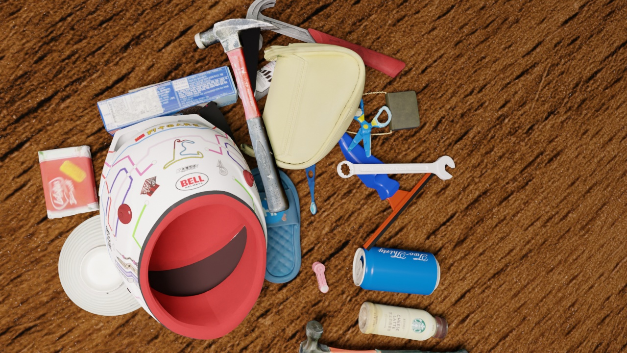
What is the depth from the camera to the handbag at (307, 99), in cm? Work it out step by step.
Opposite edges: (304, 43), (304, 168)
Real span across the view ≈ 22.1 cm
Span in the image = 168 − 43 = 125 px
Focal length ≈ 450 px
Distance = focal length × real span / span in the image = 450 × 22.1 / 125 = 79.6 cm
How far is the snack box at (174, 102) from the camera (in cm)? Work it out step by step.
Opposite edges: (101, 117), (233, 83)
Real span across the view ≈ 23.8 cm
Span in the image = √((233 − 101)² + (117 − 83)²) = 136 px
Distance = focal length × real span / span in the image = 450 × 23.8 / 136 = 78.8 cm
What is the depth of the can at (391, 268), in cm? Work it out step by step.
Opposite edges: (352, 266), (440, 274)
Real span across the view ≈ 16.3 cm
Span in the image = √((440 − 352)² + (274 − 266)²) = 88 px
Distance = focal length × real span / span in the image = 450 × 16.3 / 88 = 83.4 cm
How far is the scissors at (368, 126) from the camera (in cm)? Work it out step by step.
Opposite edges: (384, 105), (368, 157)
Real span across the view ≈ 10.0 cm
Span in the image = √((384 − 368)² + (157 − 105)²) = 54 px
Distance = focal length × real span / span in the image = 450 × 10.0 / 54 = 83.3 cm
